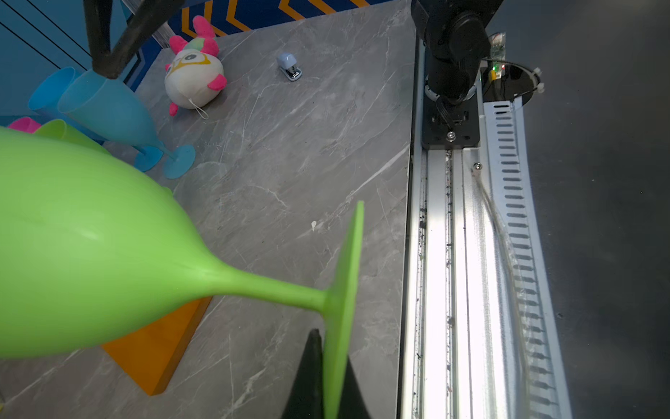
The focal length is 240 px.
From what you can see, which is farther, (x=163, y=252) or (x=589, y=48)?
(x=589, y=48)

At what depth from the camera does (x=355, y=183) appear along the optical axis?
348 mm

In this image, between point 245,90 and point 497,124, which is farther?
point 245,90

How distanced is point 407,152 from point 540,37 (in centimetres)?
26.0

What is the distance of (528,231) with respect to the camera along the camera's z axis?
274 mm

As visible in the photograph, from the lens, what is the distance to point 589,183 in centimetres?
27.8

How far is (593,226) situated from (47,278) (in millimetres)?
400

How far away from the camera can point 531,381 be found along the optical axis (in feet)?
0.749

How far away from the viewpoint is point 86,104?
0.298m

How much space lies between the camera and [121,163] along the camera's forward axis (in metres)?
0.091

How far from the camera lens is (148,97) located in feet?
1.925

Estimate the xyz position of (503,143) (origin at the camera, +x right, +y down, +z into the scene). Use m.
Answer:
(0.217, -0.080, 0.319)

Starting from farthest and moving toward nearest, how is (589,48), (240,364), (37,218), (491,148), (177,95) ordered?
(177,95)
(589,48)
(491,148)
(240,364)
(37,218)

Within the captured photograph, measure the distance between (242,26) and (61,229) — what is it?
779mm

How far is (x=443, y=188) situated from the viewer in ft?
1.043

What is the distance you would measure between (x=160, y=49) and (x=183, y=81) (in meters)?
0.381

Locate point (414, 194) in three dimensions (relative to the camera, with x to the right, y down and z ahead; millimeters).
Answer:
(103, -19, 323)

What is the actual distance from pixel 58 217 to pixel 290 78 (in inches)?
18.40

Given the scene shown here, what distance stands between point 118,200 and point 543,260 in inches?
13.61

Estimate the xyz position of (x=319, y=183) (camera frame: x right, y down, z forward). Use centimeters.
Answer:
(-2.4, -3.6, 36.2)

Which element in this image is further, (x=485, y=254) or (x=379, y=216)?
(x=379, y=216)

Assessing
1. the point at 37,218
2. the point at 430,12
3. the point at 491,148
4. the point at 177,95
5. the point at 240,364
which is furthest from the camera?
the point at 177,95

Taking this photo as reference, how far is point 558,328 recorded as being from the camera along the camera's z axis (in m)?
0.238
